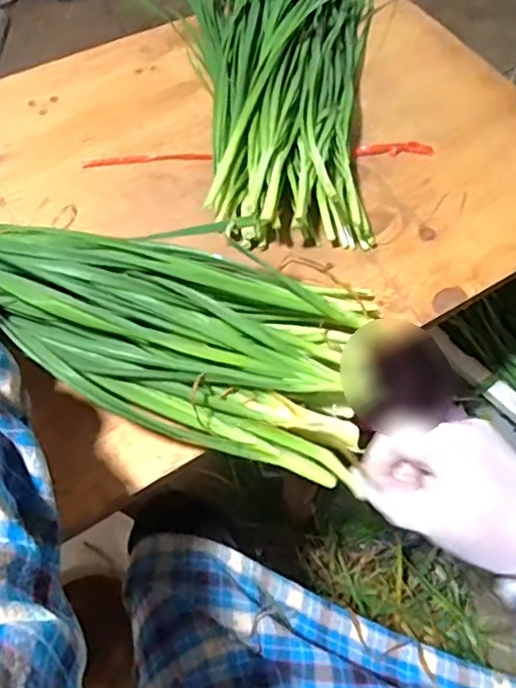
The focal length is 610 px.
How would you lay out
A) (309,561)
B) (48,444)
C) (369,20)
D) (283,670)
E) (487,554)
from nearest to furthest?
(487,554) → (48,444) → (283,670) → (369,20) → (309,561)

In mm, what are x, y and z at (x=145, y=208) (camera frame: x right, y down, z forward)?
(-100, -120, 533)

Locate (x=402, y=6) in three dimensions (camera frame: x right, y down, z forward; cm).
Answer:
(16.6, -38.9, 68.6)

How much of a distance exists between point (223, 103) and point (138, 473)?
352 millimetres

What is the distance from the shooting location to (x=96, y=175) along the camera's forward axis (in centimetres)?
54.8

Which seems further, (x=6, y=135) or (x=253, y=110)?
(x=6, y=135)

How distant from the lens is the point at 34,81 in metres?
0.614

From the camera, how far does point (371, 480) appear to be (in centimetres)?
34.7

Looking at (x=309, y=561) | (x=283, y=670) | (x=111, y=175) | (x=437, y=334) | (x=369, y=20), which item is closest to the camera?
(x=283, y=670)

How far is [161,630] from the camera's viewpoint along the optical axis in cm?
48.4

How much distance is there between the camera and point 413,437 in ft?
1.110

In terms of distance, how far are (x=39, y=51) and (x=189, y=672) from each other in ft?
4.880

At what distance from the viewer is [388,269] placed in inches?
20.00

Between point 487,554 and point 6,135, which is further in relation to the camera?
point 6,135

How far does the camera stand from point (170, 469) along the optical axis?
0.418m

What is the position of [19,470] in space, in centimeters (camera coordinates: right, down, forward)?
(-12.0, 6.4, 31.1)

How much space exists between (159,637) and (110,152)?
0.418 metres

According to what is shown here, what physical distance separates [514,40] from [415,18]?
966mm

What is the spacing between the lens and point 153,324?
39.5 cm

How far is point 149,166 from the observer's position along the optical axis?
551 millimetres

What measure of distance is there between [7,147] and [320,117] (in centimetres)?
29.4

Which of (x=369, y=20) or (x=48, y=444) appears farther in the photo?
(x=369, y=20)

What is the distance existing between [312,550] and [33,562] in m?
0.706
